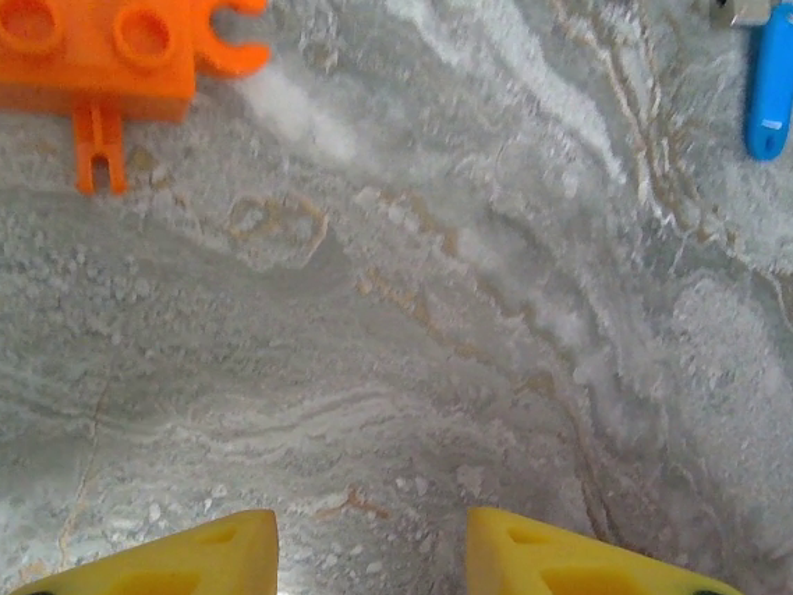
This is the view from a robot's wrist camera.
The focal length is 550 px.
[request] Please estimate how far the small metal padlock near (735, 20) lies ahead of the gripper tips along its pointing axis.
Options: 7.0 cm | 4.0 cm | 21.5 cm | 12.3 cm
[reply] 12.3 cm
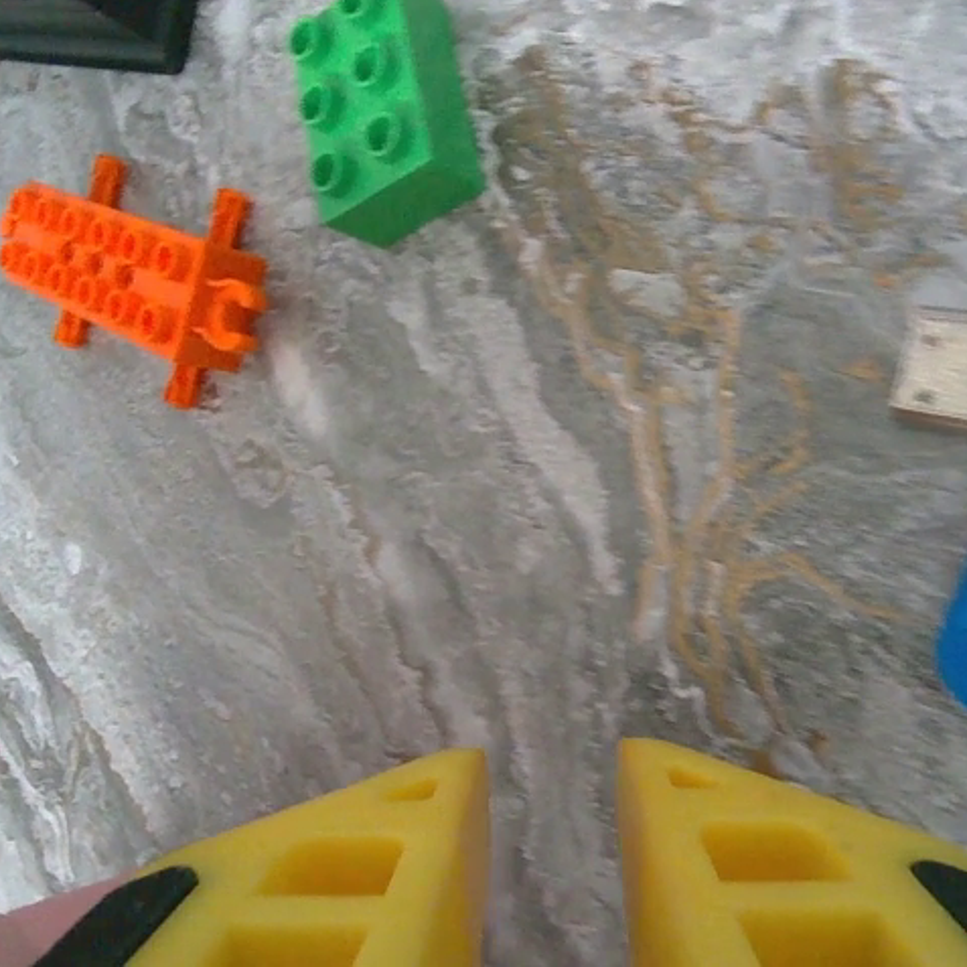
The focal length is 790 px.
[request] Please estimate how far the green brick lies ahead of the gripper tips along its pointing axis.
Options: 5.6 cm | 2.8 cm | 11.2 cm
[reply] 11.2 cm
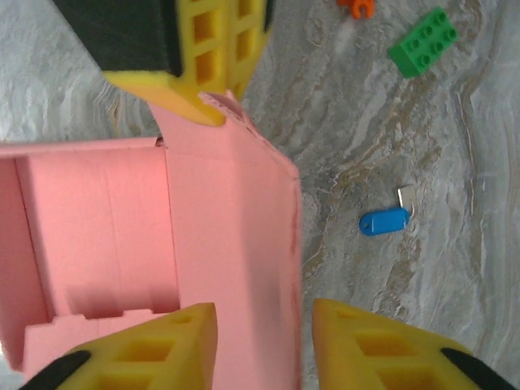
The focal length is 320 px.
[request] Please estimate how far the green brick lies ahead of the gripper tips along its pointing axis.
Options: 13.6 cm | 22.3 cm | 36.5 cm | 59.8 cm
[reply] 22.3 cm
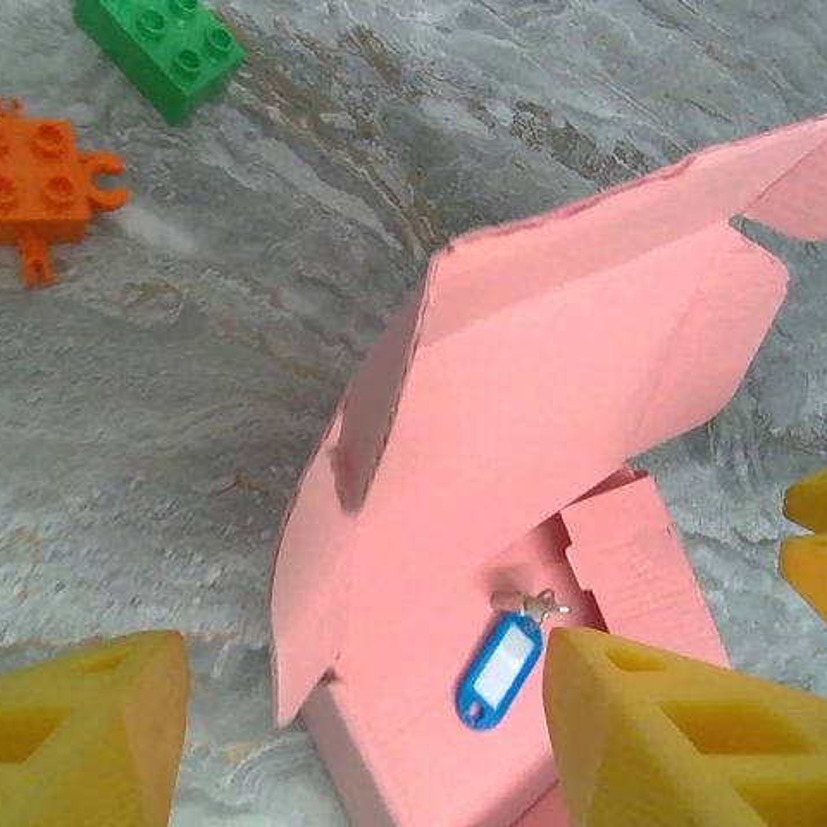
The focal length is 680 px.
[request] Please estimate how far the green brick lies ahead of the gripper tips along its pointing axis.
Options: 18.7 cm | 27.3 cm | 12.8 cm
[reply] 18.7 cm
